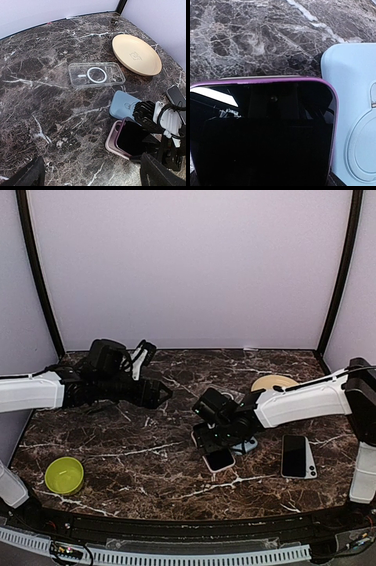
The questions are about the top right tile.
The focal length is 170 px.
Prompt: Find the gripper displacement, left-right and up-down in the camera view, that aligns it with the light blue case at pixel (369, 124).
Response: right by 7.4 cm; up by 2.8 cm

